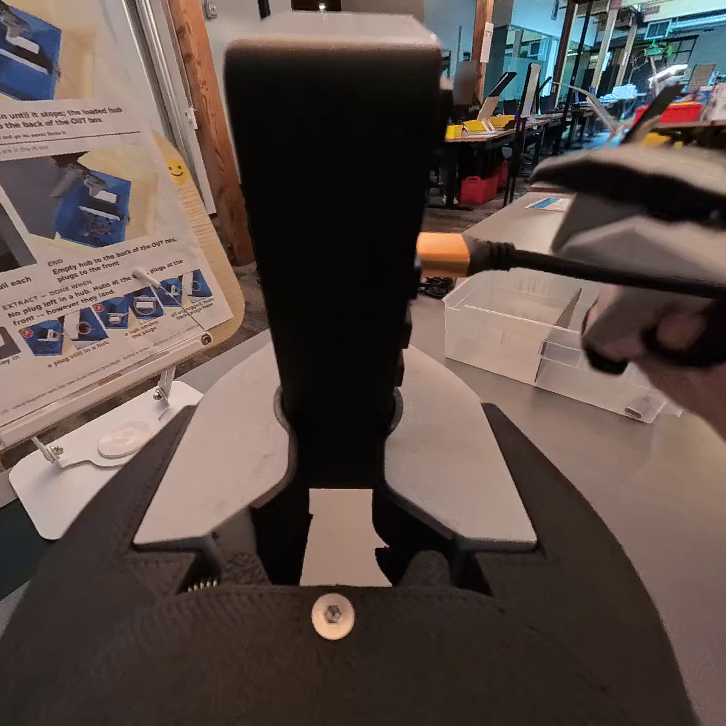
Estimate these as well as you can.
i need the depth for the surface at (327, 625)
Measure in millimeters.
51 millimeters

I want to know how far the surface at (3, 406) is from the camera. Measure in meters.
0.273 meters

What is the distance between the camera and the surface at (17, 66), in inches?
10.9 inches

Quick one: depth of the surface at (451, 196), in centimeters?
427.2 centimeters

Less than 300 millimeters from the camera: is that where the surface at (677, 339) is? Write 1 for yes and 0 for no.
1

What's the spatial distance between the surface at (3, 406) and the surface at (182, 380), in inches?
11.3 inches

